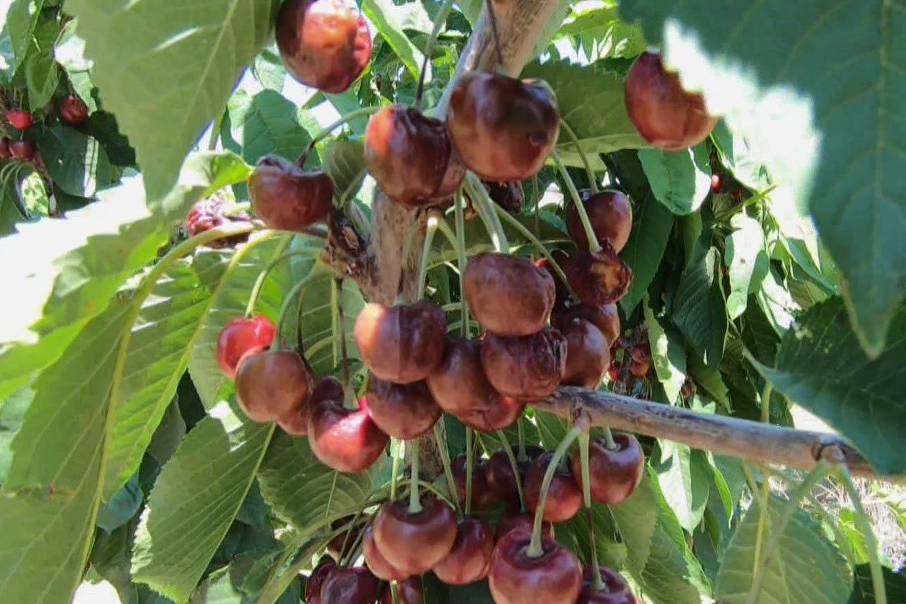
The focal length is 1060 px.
Input: Could you estimate how far the cherry stem seen at x=547, y=488 is from the camera (m)? Round it.
Output: 0.28
Input: Could you estimate how far the cherry seen at x=504, y=124 is from the camera (m)? Round it.
Output: 0.23
Input: Could you estimate how far the point at x=164, y=34 is from the camera (m)? Round it.
Output: 0.24
Input: Could you estimate how far the point at x=394, y=274 is from the camera (m)? Round it.
Output: 0.29
